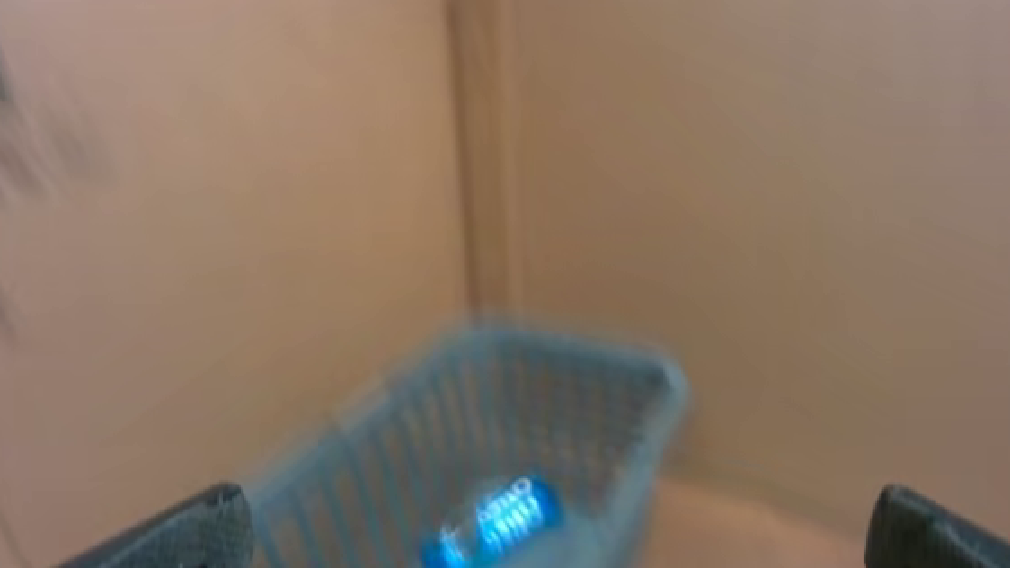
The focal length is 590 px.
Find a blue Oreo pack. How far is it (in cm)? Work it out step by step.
Position in the image: (518, 513)
Edges: (474, 506), (504, 556)
Span in the image = √((504 − 474)² + (556 − 506)²) = 58 px
Physical span ≈ 7.1 cm
Depth = focal length × physical span / span in the image = 590 × 7.1 / 58 = 72.2 cm
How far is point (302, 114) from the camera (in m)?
0.615
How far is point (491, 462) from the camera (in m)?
0.783
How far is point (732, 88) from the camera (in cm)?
63.6
